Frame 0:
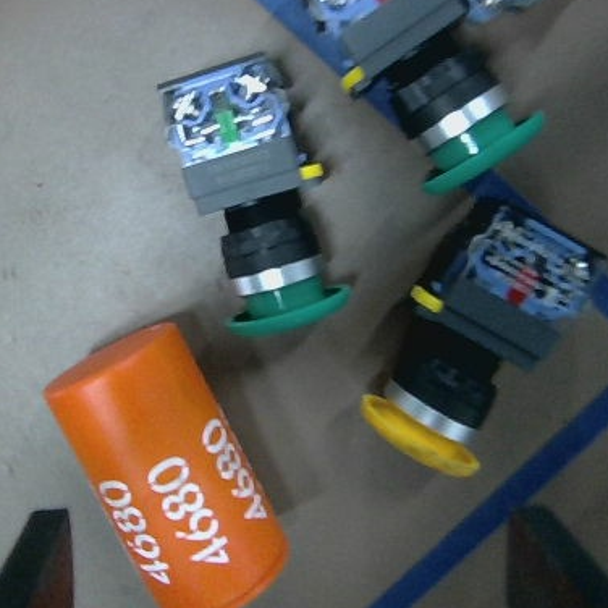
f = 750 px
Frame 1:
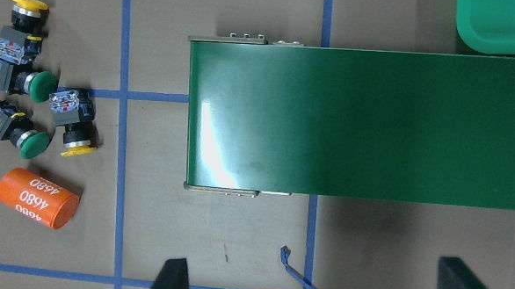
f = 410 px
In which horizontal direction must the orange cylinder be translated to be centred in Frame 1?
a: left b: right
b
